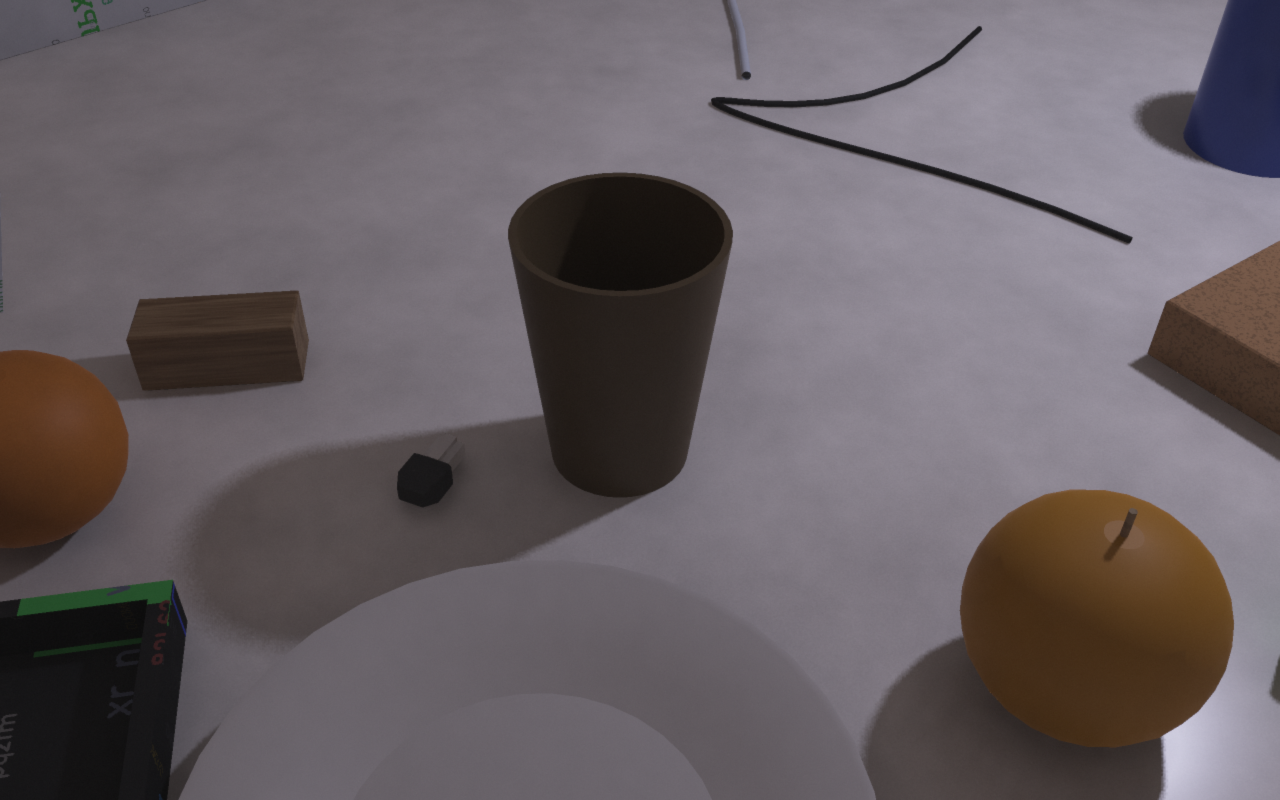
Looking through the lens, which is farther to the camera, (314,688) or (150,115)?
(150,115)

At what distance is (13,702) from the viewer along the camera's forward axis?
40.7 centimetres

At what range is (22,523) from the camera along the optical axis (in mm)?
430

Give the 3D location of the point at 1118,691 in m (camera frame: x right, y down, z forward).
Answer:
(0.140, 0.085, 0.359)

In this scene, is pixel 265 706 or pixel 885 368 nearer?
pixel 265 706

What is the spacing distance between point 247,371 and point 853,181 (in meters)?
0.339

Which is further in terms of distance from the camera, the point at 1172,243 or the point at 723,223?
the point at 1172,243

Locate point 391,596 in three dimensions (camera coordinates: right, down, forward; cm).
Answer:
(-8.5, 6.7, 42.0)

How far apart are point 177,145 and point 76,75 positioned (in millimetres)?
121

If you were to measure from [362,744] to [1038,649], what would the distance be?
21.2 centimetres

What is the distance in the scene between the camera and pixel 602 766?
390 millimetres

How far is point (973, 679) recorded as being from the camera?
42.3cm

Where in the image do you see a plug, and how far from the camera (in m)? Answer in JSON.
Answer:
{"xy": [430, 472], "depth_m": 0.480}

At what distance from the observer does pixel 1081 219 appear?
64.2 centimetres

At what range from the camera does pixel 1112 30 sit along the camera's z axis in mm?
829

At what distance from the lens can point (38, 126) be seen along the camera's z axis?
0.708 metres

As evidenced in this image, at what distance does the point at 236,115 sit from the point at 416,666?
0.435 metres

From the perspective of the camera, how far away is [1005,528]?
1.287ft
